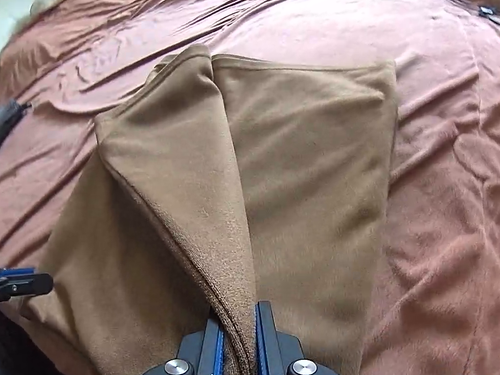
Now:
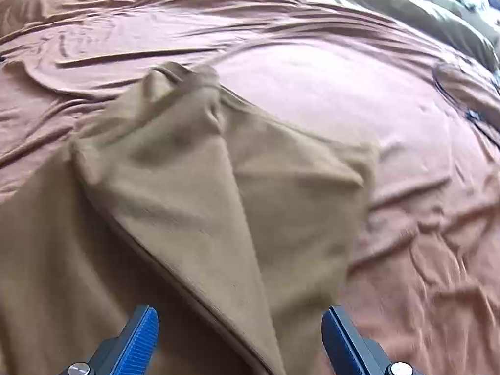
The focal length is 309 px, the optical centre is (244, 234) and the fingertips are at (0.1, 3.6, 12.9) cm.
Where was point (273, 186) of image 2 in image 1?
[301, 123]
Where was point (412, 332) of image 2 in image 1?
[473, 231]
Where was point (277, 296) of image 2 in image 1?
[327, 220]
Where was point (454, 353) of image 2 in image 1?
out of view
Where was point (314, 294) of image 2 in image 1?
[361, 210]
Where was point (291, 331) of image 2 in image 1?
[345, 247]
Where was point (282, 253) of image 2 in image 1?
[323, 180]
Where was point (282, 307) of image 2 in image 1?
[333, 228]
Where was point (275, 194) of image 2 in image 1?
[304, 129]
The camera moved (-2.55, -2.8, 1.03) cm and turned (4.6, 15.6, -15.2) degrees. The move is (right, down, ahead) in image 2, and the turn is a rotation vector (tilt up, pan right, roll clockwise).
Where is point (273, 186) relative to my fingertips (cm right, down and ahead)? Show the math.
In image 1: (301, 123)
Lens distortion: too large to triangulate
Depth ≈ 26.0 cm
Right of the camera = (x - centre x) × depth / focal length = (273 - 244) × 26.0 / 309 = 2.4 cm
Down from the camera = (y - centre y) × depth / focal length = (186 - 234) × 26.0 / 309 = -4.0 cm
From the fingertips = (right, down, depth) - fingertips = (2.4, -4.0, 26.0) - (0.1, 3.6, 12.9) = (2.3, -7.6, 13.1) cm
Between the fingers? no
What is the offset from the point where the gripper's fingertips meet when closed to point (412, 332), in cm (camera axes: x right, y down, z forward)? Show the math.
In image 1: (473, 231)
Lens distortion: too large to triangulate
Depth ≈ 22.1 cm
Right of the camera ≈ 14.1 cm
Down from the camera ≈ 8.2 cm
From the fingertips = (right, down, depth) - fingertips = (14.1, 8.2, 22.1) - (0.1, 3.6, 12.9) = (14.0, 4.6, 9.2) cm
Between the fingers? no
